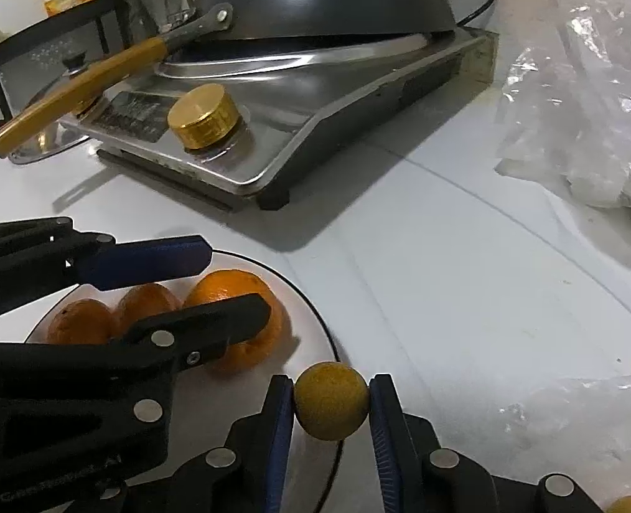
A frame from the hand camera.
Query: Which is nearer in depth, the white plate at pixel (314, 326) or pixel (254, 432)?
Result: I'd say pixel (254, 432).
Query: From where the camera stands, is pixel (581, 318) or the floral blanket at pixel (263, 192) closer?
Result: I'd need a view that shows the floral blanket, and this one doesn't.
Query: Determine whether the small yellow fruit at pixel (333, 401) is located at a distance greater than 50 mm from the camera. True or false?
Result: true
